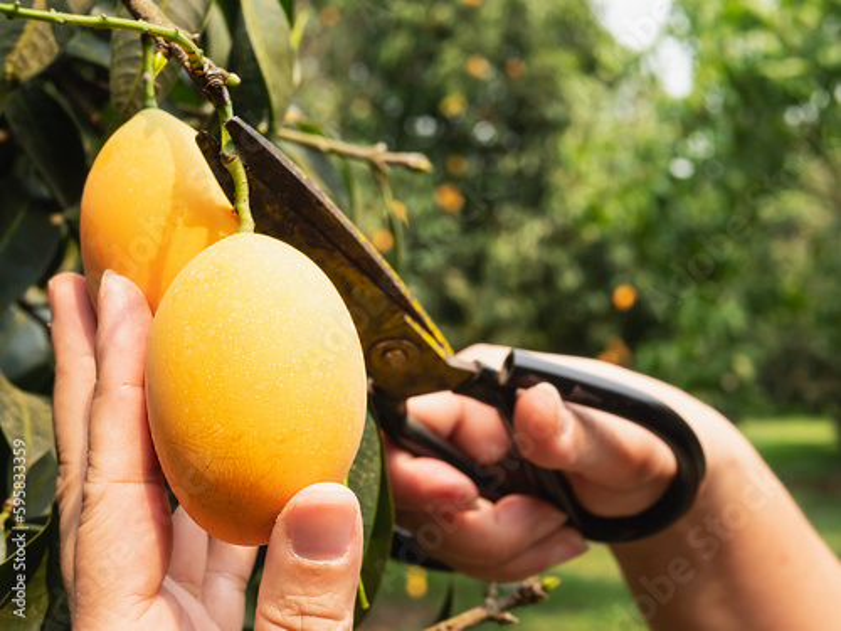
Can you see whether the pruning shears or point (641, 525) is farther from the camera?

Of the pruning shears and point (641, 525), the camera is farther from point (641, 525).

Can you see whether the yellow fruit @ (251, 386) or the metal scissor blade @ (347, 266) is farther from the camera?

Of the yellow fruit @ (251, 386) and the metal scissor blade @ (347, 266), the camera is farther from the metal scissor blade.

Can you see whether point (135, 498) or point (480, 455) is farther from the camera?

Of point (135, 498) and point (480, 455), the camera is farther from point (480, 455).

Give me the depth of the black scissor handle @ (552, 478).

The black scissor handle @ (552, 478) sits 42.0 centimeters from the camera.

